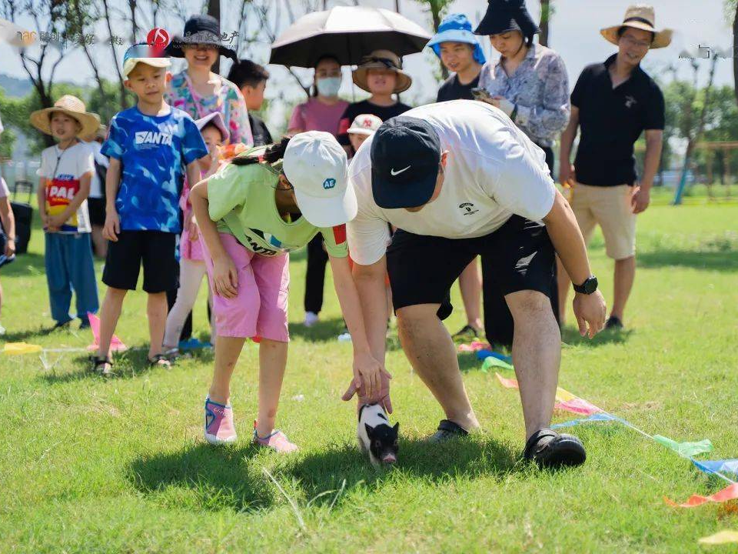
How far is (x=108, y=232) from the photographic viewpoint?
16.8ft

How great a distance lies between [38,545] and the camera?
264 centimetres

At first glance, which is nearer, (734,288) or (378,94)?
(378,94)

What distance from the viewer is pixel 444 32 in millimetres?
6150

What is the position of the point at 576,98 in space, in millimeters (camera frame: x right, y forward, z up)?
(1660, 6655, 1432)

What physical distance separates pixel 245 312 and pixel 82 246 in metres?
3.98

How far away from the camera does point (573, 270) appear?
3.51 metres

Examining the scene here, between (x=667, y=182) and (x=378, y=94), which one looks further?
(x=667, y=182)

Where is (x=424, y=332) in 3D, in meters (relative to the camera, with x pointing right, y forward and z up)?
(0.25, 3.69, -0.24)

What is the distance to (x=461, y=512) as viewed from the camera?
9.25ft

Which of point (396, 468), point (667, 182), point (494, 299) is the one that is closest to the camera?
point (396, 468)

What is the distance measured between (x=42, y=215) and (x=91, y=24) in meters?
10.2

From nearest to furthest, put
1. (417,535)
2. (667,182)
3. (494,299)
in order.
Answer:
(417,535)
(494,299)
(667,182)

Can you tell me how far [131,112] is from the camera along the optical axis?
5246 millimetres

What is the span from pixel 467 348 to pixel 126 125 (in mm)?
2691

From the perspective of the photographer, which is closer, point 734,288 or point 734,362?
point 734,362

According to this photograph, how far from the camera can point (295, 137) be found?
10.2 feet

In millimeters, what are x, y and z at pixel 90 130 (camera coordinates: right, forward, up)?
(-2260, 6788, 1188)

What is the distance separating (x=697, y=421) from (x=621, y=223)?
2875 millimetres

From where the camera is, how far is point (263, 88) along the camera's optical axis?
6.57 meters

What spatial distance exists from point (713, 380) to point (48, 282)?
5225mm

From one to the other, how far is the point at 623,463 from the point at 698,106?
245 feet

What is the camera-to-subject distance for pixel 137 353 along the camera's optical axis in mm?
5818
